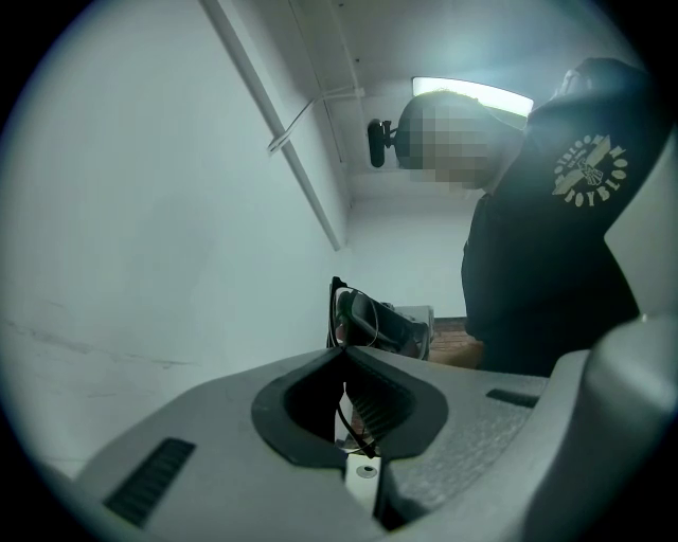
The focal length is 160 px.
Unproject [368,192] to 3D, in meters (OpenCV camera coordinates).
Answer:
(0.415, -1.125, 2.166)

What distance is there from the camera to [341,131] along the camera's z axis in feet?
4.918

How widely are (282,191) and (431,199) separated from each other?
6.905 feet

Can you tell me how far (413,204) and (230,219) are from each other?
222.1 centimetres

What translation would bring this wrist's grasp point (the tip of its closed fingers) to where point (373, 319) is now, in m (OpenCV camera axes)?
(0.026, -0.004, 0.042)

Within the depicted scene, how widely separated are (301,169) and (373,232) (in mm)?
1274

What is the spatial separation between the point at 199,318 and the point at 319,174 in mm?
1232

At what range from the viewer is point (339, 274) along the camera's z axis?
173.2 cm

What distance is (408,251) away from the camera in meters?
1.756

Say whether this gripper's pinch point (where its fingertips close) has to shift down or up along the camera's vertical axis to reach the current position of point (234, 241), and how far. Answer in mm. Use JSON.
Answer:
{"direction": "up", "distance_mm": 157}

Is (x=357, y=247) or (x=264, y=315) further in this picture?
(x=357, y=247)

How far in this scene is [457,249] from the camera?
1611mm

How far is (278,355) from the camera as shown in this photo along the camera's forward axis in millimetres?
749

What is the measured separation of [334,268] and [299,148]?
1.176 metres

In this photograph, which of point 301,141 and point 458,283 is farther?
point 458,283

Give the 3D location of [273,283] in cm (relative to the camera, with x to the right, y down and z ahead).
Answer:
(-32.7, 6.8, 76.4)

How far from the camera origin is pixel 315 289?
4.080ft

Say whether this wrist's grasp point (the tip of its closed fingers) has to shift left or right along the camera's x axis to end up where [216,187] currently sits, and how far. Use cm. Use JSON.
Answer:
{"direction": "left", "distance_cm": 42.5}

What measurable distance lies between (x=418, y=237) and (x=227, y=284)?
1927 mm

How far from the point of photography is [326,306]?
4.903ft

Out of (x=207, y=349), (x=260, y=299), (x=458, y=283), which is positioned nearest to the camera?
(x=207, y=349)

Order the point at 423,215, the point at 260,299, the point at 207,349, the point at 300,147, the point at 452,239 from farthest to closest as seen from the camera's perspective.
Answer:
1. the point at 423,215
2. the point at 452,239
3. the point at 300,147
4. the point at 260,299
5. the point at 207,349

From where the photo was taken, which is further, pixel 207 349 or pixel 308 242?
pixel 308 242

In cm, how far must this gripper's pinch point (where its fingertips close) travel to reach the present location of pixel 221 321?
55.8

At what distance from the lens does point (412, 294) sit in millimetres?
1539

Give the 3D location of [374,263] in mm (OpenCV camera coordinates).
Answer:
(399, -75, 1794)

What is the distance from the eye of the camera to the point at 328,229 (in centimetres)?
146.6
